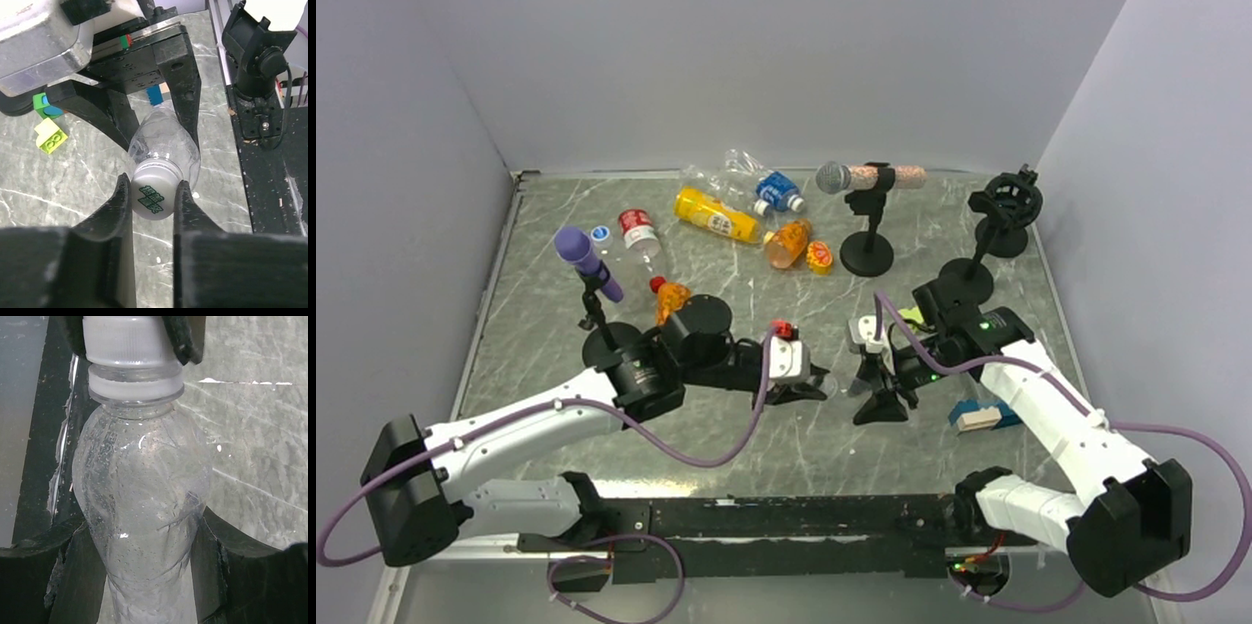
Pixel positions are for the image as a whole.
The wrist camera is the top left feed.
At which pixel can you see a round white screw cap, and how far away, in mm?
[153,192], 119 mm

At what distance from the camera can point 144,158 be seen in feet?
0.552

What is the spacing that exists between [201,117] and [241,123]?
0.069 m

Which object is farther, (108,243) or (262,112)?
(262,112)

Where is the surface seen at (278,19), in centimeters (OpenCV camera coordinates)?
(14.6, -15.9, 28.5)

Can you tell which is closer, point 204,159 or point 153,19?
point 153,19

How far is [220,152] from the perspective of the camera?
400mm

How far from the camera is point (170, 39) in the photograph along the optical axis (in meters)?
0.135

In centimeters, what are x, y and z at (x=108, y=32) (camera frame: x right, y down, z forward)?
(-2.5, -6.8, 14.1)

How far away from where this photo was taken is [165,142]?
171 millimetres

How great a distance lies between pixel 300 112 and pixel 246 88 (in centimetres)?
9.7

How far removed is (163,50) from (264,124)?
30.2 centimetres

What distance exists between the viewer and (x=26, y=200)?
0.434 m

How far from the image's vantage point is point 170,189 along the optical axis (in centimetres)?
13.5

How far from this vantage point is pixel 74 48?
94mm

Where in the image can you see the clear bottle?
[165, 146]

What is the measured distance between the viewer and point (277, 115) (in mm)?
394

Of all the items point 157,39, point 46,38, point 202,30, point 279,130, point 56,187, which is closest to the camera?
point 46,38

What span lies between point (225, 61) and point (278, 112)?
150 millimetres
